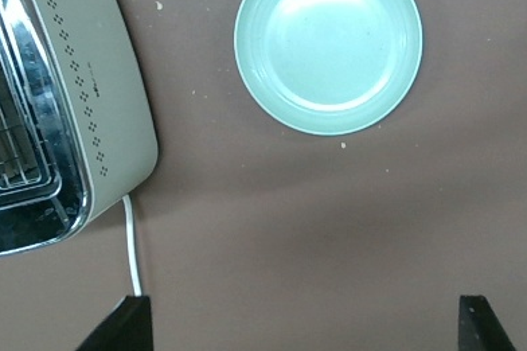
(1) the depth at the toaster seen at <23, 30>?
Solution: around 392mm
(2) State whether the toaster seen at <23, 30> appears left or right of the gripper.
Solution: left
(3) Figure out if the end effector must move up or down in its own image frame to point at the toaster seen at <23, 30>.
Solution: up
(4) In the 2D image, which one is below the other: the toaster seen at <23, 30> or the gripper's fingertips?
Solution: the gripper's fingertips
